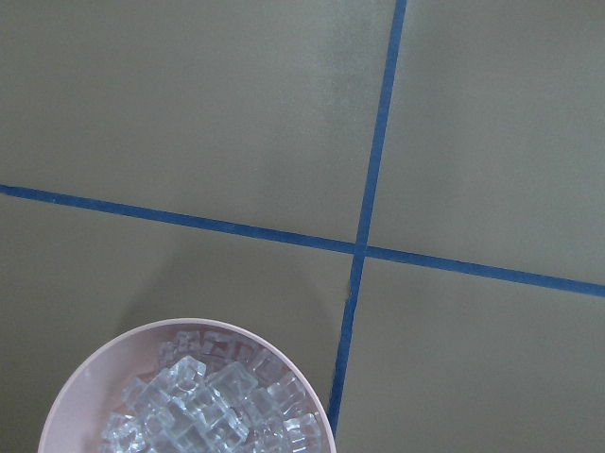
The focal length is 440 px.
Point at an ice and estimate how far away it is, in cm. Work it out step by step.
Location: (232, 382)
Edge pixels: (220, 370), (246, 396)
Size in the image = √((246 − 220)² + (396 − 370)²) = 37 px
Actual size ≈ 2.7 cm
Depth = focal length × actual size / size in the image = 440 × 2.7 / 37 = 32.1 cm
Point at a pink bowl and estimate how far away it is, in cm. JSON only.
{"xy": [77, 419], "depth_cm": 31.8}
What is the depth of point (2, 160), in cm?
41.8
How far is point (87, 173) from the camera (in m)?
0.41
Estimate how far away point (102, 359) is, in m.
0.30
